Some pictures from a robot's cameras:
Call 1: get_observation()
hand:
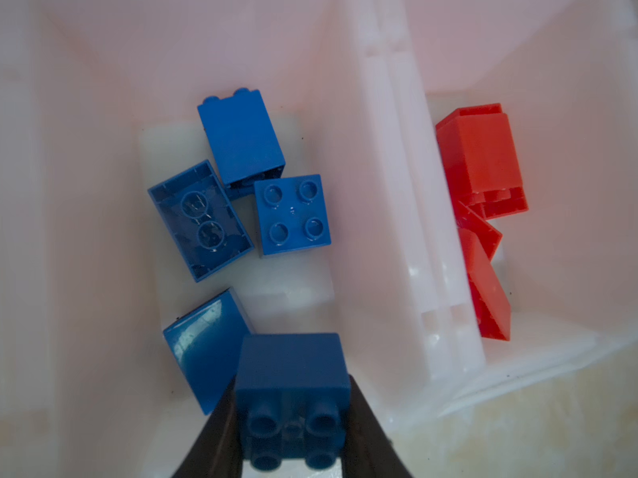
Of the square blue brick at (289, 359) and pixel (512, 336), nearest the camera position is the square blue brick at (289, 359).
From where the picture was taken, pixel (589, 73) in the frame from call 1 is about 139mm away.
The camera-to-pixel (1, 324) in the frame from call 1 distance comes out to 60mm.
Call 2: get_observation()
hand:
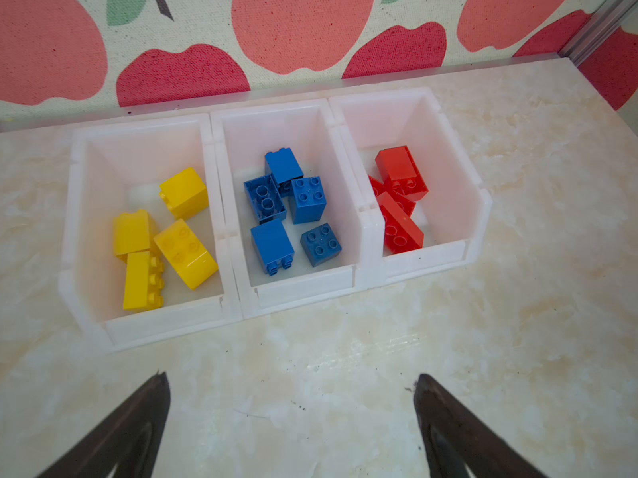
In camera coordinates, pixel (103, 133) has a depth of 221mm.
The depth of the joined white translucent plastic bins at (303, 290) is 242mm.
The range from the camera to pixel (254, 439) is 228mm.
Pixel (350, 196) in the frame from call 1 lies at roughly 121mm from the camera.
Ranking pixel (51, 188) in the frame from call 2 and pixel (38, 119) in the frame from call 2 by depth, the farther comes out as pixel (38, 119) in the frame from call 2.
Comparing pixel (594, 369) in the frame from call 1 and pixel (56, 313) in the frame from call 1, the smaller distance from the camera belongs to pixel (56, 313) in the frame from call 1.
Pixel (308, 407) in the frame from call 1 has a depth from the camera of 76mm.
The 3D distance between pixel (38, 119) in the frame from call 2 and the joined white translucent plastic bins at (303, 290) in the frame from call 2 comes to 424mm.
